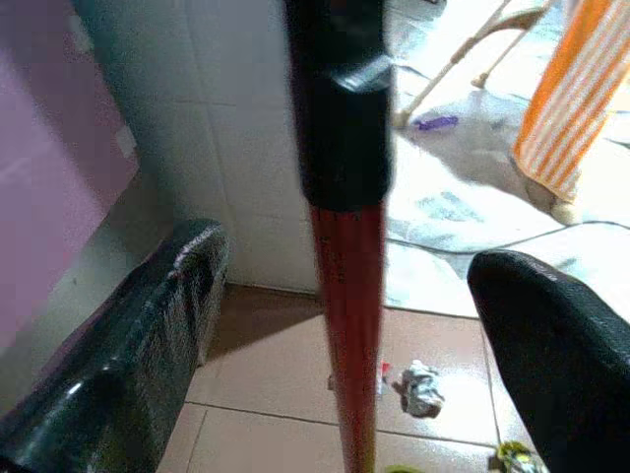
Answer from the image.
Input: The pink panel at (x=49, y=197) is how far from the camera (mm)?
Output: 438 mm
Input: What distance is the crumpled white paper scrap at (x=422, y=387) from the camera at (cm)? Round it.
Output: 81 cm
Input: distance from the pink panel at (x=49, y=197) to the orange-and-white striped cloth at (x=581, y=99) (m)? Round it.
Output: 1.18 m
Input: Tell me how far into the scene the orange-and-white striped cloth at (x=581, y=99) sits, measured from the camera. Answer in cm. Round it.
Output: 103 cm
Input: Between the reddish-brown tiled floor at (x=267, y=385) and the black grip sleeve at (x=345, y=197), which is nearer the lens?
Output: the black grip sleeve
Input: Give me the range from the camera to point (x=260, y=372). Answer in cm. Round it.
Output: 88 cm
